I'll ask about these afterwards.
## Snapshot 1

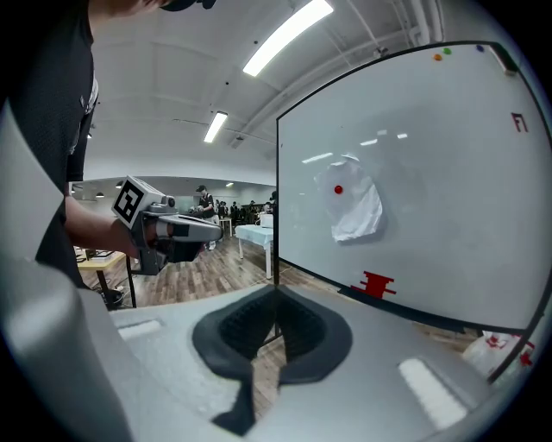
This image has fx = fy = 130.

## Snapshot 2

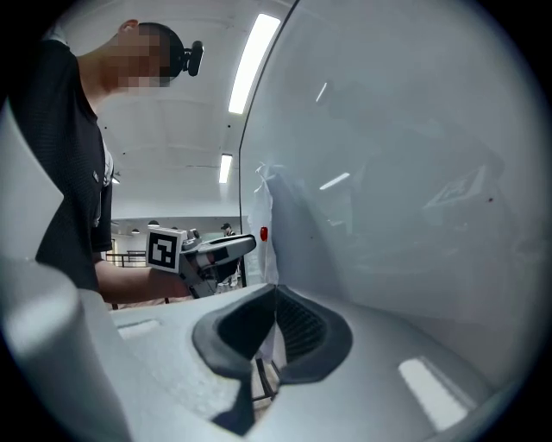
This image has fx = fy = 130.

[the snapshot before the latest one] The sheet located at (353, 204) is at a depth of 0.41m.
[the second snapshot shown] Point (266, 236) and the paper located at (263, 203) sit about 0.06m from each other.
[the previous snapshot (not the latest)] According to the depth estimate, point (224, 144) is 4.07m from the camera.
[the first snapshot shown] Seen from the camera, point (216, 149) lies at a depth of 3.95m.
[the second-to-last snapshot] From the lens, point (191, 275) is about 2.02m away.
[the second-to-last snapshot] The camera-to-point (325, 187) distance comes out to 0.51m.
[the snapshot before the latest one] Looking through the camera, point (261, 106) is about 2.63m away.
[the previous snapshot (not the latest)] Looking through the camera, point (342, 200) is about 0.45m away.
